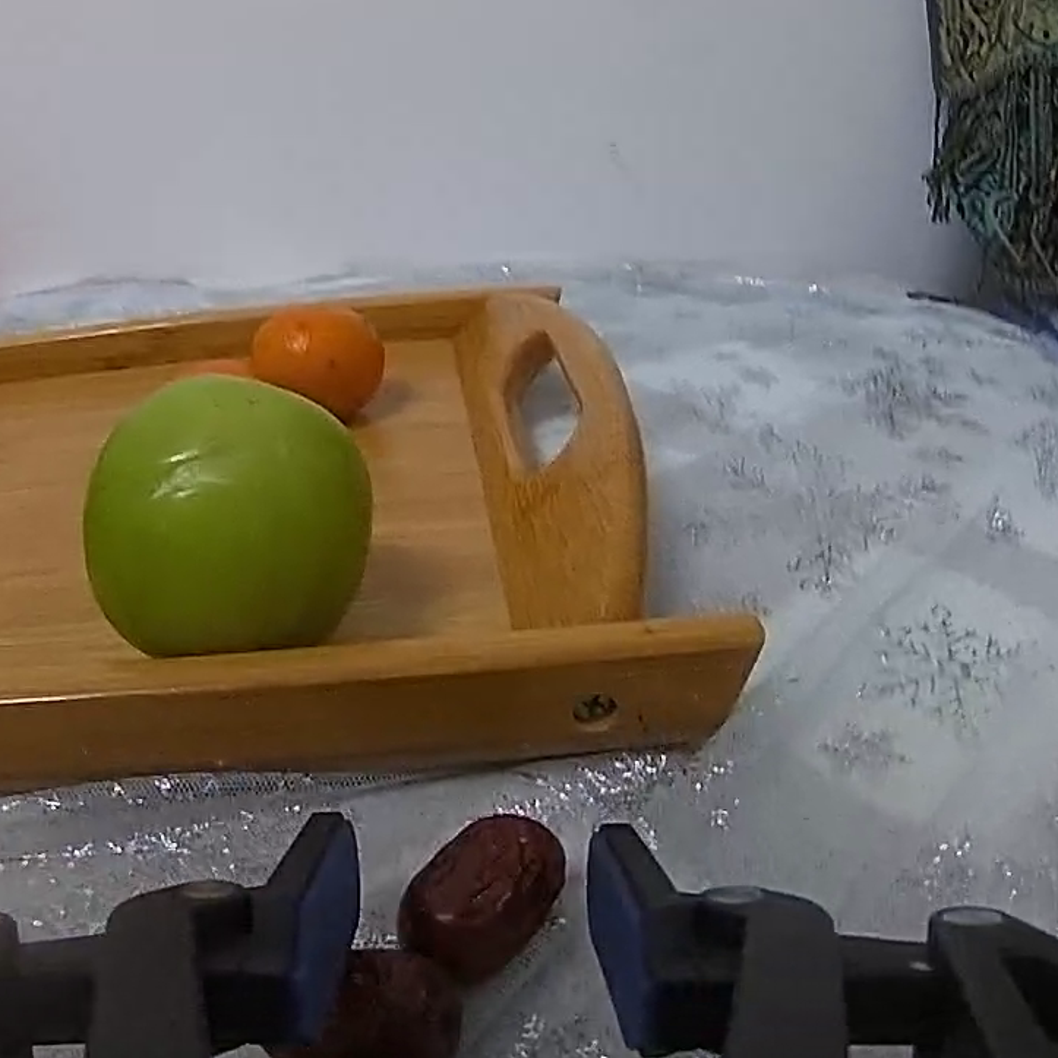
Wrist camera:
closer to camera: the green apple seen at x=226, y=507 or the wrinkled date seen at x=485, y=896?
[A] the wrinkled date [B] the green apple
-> [A]
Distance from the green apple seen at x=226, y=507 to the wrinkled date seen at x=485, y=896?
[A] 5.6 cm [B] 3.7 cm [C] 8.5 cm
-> [C]
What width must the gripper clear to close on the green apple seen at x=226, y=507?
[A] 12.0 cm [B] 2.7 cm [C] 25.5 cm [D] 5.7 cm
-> [D]
